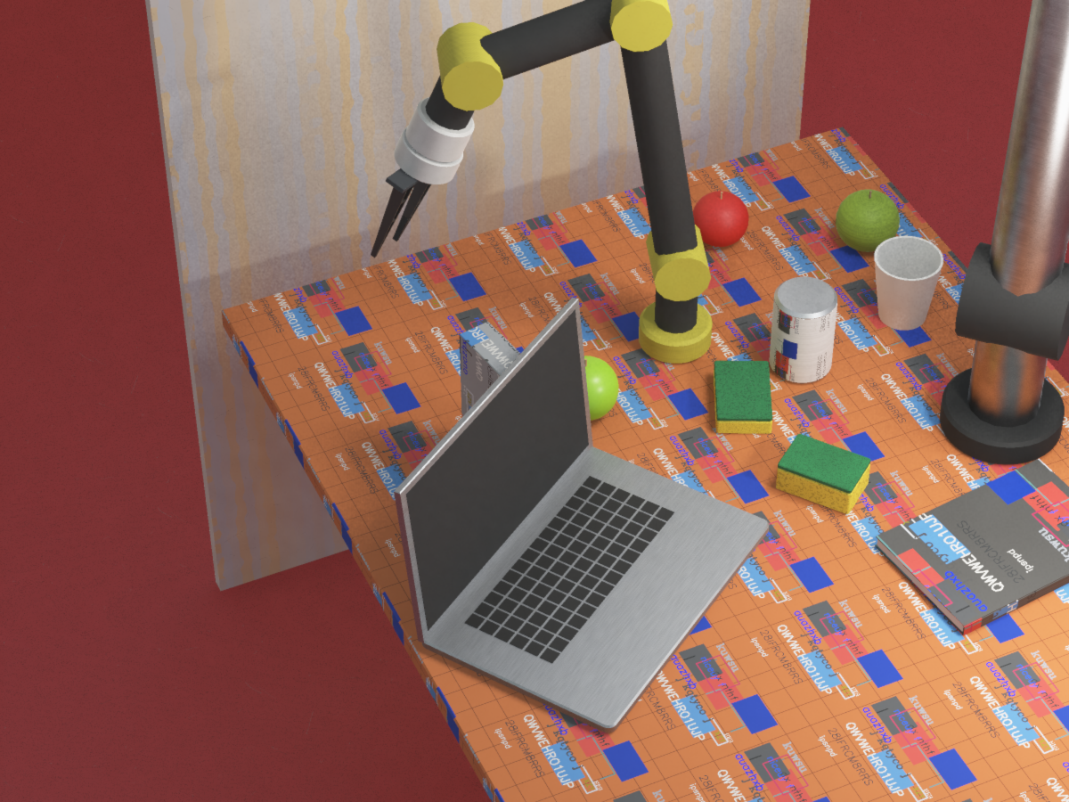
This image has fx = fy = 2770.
(1) Depth to the cup at (906, 280), please. Measure in meters.
Solution: Roughly 3.28 metres
(2) Estimate depth: the sponge at (823, 473). Measure in meters.
Solution: Roughly 3.12 metres
(3) How far is the can at (803, 330) from me, looking through this camera? Measure in meters.
Solution: Roughly 3.22 metres
(4) Not the pixel distance, the real one: how far is the sponge at (823, 473) from the can at (803, 330)? Measure in meters.
Solution: Roughly 0.19 metres
(5) What's the z-distance of the point at (247, 780) from the camera? Measure in meters.
Solution: Roughly 3.64 metres
(6) Checking: how far is the point at (638, 675) from my camera right now? Measure in meters.
Solution: Roughly 2.94 metres
